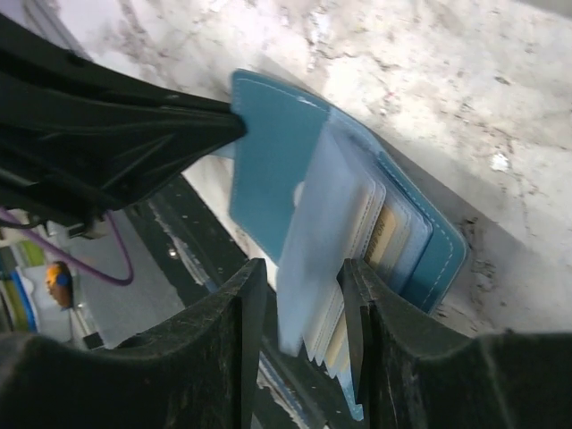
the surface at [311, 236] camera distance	16.1 cm
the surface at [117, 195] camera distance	21.8 cm
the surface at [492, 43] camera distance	12.1 cm
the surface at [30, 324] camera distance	193.5 cm
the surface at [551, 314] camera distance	12.4 cm
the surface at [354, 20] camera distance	16.0 cm
